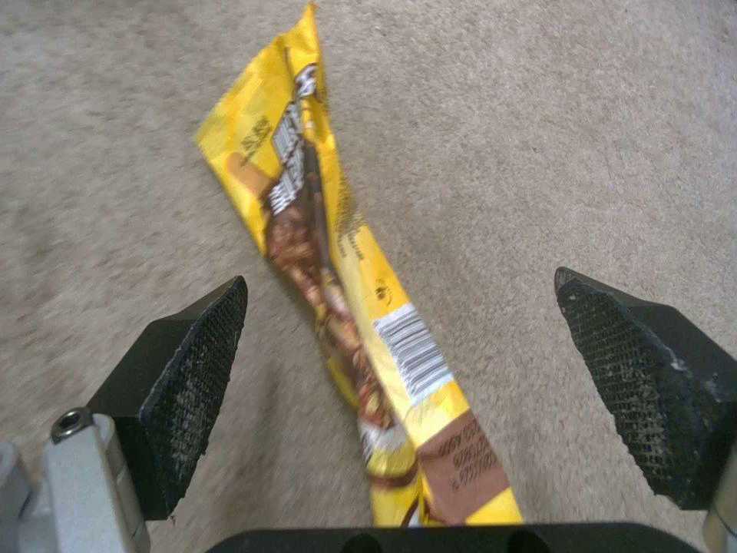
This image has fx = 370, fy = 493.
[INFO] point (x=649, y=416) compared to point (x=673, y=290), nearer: point (x=649, y=416)
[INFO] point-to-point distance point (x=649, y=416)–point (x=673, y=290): 0.250 meters
